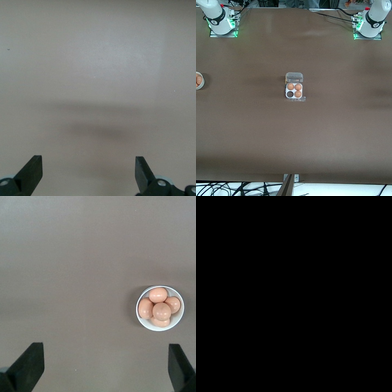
From the fingertips, the distance to the bowl seen at <140, 317> comes to 377 mm.
